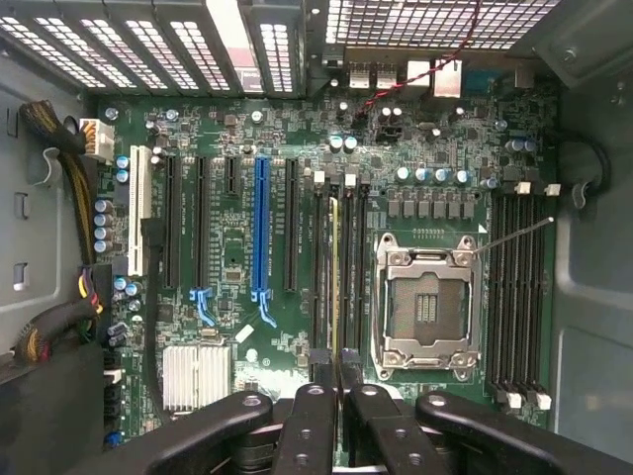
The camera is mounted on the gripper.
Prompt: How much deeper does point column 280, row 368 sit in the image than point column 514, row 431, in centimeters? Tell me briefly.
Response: 18.7 centimeters.

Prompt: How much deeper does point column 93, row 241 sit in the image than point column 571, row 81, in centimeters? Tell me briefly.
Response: 4.5 centimeters.

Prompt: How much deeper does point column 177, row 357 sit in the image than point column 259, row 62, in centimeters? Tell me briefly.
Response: 5.0 centimeters.

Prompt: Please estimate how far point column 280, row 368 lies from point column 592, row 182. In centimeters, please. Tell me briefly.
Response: Best guess: 24.0 centimeters.

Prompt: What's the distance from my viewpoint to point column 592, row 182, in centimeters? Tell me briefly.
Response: Maybe 24.5 centimeters.

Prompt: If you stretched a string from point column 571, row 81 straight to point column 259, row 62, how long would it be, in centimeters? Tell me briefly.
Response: Around 17.9 centimeters.

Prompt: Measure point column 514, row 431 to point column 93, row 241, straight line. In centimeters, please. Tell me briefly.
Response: My estimate is 27.1 centimeters.

